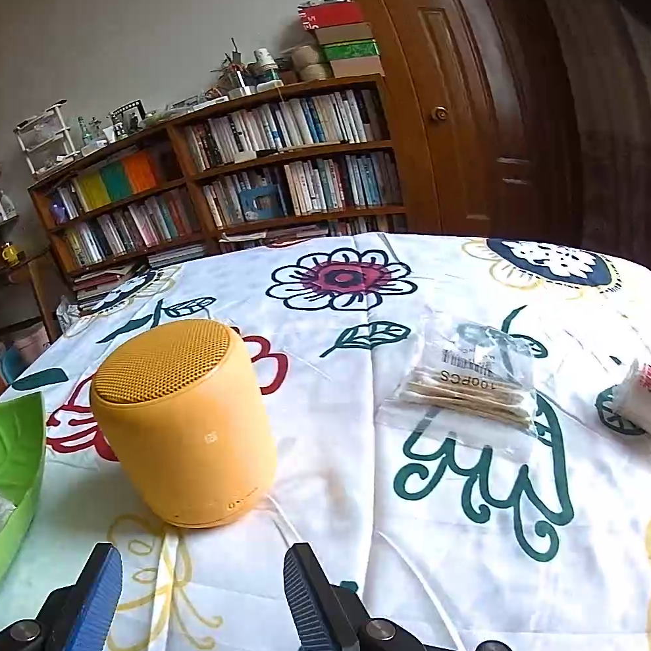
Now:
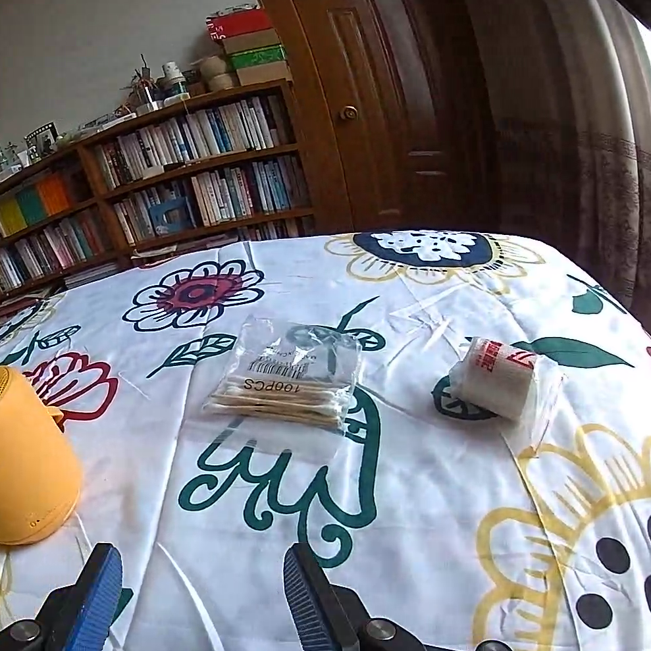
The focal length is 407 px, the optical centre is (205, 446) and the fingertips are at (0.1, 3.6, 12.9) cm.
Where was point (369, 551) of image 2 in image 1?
[571, 547]
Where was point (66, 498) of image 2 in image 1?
[267, 478]
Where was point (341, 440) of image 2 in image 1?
[533, 441]
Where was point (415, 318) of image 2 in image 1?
[565, 332]
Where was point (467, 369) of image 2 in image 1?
[632, 388]
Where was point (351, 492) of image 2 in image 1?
[550, 491]
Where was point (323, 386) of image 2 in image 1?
[512, 387]
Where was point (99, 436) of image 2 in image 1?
[279, 413]
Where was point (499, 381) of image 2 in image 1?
out of view
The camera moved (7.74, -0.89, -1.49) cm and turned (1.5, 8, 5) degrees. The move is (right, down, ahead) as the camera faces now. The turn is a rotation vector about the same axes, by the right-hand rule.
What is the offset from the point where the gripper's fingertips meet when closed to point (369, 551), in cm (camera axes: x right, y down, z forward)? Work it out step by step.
In image 1: (571, 547)
Lens distortion: too large to triangulate
Estimated depth ≈ 15.3 cm
Right of the camera ≈ 6.7 cm
Down from the camera ≈ 4.3 cm
From the fingertips = (right, down, depth) − fingertips = (6.7, 4.3, 15.3) − (0.1, 3.6, 12.9) = (6.6, 0.7, 2.4) cm
Between the fingers? no
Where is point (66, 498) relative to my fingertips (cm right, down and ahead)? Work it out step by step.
In image 1: (267, 478)
Lens distortion: small
Corrected for the turn = (267, 478) rotated by (-1.5, -8, -5) degrees = (213, 485)
Disparity in x = 213 − 66 = 147 px
Pixels from centre = 213 − 205 = 8 px
Depth = (focal length × move right − pixels from centre × move ahead) ÷ disparity = (407 × 7.74 − 8 × (-1.49)) ÷ 147 = (3150.18 − (-11.92)) ÷ 147 = 3162.1 ÷ 147 = 21.5 cm
Right of the camera ≈ -7.8 cm
Down from the camera ≈ 2.9 cm
From the fingertips = (right, down, depth) − fingertips = (-7.8, 2.9, 21.5) − (0.1, 3.6, 12.9) = (-7.9, -0.7, 8.6) cm
Between the fingers? no
